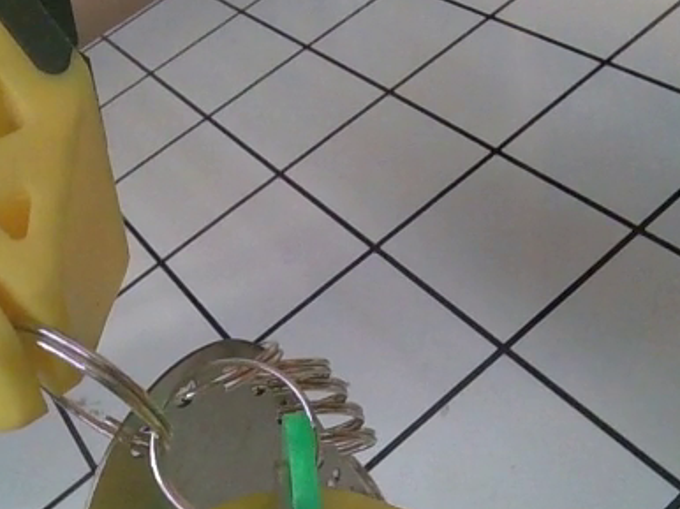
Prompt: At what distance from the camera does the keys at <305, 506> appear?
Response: 6.9 cm

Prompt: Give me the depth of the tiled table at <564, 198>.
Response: 40.5 cm

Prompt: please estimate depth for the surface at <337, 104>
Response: 50.6 cm

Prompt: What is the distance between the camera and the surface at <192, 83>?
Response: 56.9 cm

